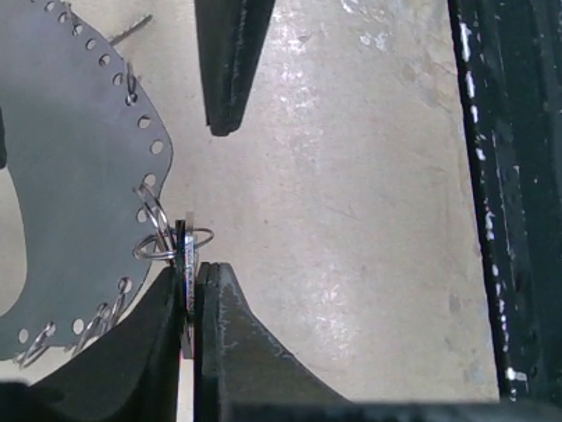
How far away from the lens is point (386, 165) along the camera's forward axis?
0.29m

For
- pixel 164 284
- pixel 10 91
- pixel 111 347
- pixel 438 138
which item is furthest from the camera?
pixel 438 138

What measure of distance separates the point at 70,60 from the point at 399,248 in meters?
0.18

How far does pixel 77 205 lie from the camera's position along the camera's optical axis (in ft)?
0.56

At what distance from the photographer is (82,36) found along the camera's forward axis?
0.18m

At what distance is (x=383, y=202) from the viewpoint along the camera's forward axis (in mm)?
293

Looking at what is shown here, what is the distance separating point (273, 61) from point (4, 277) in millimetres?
153

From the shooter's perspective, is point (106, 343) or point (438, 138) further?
point (438, 138)

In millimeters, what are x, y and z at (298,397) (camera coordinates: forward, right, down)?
(77, 2, 23)

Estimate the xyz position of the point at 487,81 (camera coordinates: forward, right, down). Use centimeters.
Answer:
(30.6, 10.3, -6.5)

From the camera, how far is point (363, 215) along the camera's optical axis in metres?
0.29

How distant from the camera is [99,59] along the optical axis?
0.591ft

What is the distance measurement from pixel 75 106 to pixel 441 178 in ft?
0.62

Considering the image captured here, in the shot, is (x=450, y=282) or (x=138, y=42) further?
(x=450, y=282)

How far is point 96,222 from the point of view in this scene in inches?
6.58

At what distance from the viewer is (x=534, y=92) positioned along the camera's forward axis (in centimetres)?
31.2

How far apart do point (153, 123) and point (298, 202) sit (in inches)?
4.83

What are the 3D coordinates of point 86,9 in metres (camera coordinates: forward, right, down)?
(0.253, -0.086, -0.089)

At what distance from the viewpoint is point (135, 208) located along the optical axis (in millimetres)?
162

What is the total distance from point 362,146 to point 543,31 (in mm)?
117

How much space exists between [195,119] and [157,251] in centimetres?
12.5

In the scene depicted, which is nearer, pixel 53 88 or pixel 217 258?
pixel 53 88

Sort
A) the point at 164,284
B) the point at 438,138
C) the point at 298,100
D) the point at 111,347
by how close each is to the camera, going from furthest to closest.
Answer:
1. the point at 438,138
2. the point at 298,100
3. the point at 164,284
4. the point at 111,347
